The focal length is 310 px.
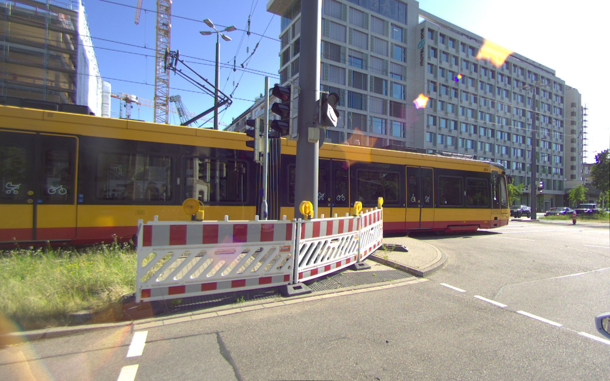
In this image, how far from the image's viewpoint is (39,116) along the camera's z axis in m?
7.14

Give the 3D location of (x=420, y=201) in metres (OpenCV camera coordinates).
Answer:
(4.53, 0.35, 12.49)

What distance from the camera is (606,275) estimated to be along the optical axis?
6.21 meters

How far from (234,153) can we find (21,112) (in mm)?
4851

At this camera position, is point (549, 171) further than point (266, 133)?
Yes

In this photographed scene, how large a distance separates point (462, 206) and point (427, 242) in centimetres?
575

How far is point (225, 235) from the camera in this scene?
4.25 m

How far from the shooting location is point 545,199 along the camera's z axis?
78956 millimetres

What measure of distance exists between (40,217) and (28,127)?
77.7 inches

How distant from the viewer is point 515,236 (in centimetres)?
1218

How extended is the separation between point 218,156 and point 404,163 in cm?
712

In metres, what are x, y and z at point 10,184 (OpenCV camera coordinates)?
(-6.92, -0.19, 7.28)

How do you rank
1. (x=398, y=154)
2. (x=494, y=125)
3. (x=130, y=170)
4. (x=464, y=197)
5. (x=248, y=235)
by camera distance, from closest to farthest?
(x=248, y=235) < (x=130, y=170) < (x=398, y=154) < (x=464, y=197) < (x=494, y=125)

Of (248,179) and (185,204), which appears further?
(248,179)

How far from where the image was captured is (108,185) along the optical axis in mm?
7995

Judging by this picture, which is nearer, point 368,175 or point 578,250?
point 578,250

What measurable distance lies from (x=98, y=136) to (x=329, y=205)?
22.3 feet

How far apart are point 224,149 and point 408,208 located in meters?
7.28

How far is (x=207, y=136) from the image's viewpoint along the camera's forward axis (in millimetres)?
8822

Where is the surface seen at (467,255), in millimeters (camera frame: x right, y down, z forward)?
(4044, 1524, 7894)

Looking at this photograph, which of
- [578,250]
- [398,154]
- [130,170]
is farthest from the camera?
[398,154]

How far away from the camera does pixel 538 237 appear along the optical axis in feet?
38.5

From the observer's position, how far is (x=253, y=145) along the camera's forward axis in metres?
8.04
